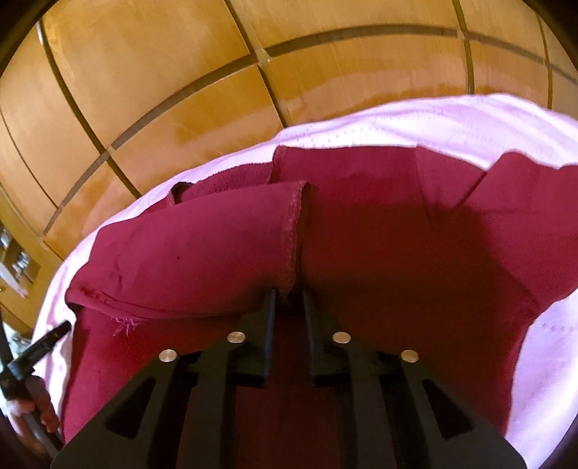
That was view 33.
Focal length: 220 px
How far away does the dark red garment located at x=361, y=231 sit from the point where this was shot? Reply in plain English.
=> The z-distance from the camera to the dark red garment located at x=361, y=231 is 0.130 metres.
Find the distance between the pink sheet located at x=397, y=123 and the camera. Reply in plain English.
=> The estimated depth of the pink sheet located at x=397, y=123 from the camera is 0.221 metres.
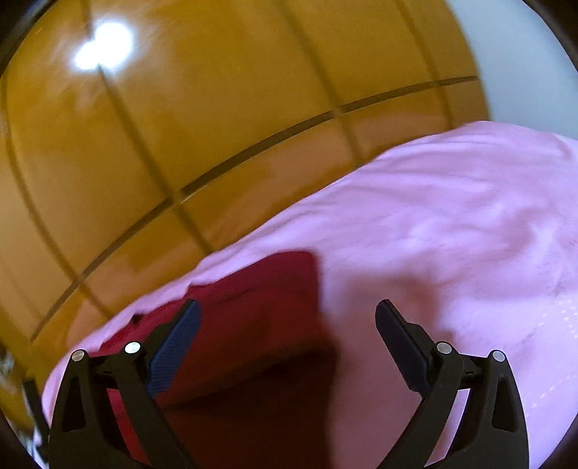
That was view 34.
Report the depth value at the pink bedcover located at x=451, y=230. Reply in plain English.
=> Seen from the camera, the pink bedcover located at x=451, y=230 lies at a depth of 0.198 metres.
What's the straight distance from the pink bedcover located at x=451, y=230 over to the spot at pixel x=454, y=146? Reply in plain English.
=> The pink bedcover located at x=451, y=230 and the spot at pixel x=454, y=146 sit about 0.290 metres from each other.
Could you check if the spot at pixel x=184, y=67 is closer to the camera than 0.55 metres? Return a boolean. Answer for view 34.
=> true
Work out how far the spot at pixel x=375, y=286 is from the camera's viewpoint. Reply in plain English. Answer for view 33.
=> The estimated depth of the spot at pixel x=375, y=286 from the camera is 0.112 metres.
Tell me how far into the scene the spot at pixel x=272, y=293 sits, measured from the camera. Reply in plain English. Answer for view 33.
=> The depth of the spot at pixel x=272, y=293 is 0.113 metres.
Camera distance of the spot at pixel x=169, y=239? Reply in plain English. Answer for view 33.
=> The spot at pixel x=169, y=239 is at a depth of 0.145 metres.
